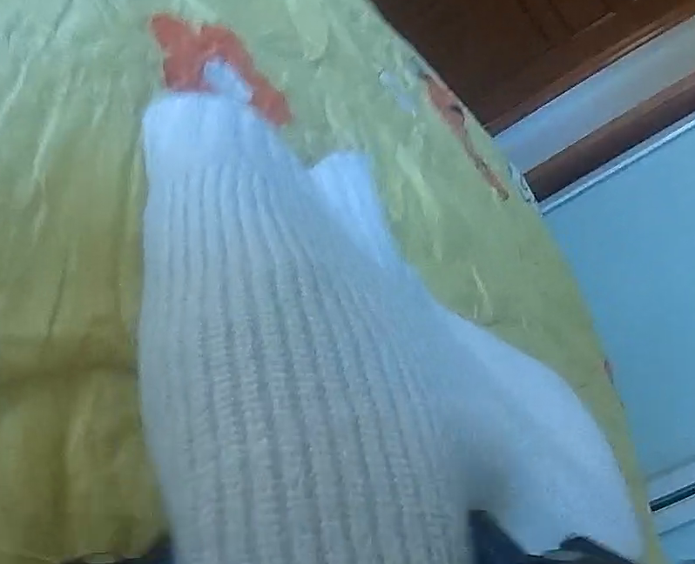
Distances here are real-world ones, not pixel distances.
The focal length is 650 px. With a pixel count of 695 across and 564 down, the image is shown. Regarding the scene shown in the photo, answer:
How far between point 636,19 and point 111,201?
2.630m

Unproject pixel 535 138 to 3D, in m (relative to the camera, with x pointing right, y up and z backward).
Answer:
(0.761, 0.597, -2.550)

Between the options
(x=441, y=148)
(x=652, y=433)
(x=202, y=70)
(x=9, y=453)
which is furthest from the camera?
(x=652, y=433)

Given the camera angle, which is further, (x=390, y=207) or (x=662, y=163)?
(x=662, y=163)

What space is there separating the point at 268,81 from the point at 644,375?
1.011 m

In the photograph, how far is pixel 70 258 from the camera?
0.557ft

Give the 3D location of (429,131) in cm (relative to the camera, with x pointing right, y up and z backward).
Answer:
(7.3, 13.4, -56.6)

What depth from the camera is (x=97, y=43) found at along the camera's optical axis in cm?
23.6

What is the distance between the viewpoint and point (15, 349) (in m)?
0.140

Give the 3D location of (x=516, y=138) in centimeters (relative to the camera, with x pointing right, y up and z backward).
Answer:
(69.6, 60.6, -261.1)

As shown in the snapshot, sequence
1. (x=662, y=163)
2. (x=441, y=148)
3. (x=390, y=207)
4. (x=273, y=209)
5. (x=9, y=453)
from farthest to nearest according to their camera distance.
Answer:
(x=662, y=163)
(x=441, y=148)
(x=390, y=207)
(x=273, y=209)
(x=9, y=453)

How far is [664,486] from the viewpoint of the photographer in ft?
3.179

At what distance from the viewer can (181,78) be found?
11.06 inches

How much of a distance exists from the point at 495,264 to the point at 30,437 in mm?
430

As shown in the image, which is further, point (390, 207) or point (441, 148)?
point (441, 148)

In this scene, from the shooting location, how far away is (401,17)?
2280 millimetres

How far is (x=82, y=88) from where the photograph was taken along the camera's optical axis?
21.2cm

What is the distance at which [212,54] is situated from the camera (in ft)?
1.038

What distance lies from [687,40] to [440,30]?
3.289 ft

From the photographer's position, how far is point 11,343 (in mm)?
140

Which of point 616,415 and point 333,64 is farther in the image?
point 616,415

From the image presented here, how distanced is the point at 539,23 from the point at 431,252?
2.250 meters

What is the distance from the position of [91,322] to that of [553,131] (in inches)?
101.63
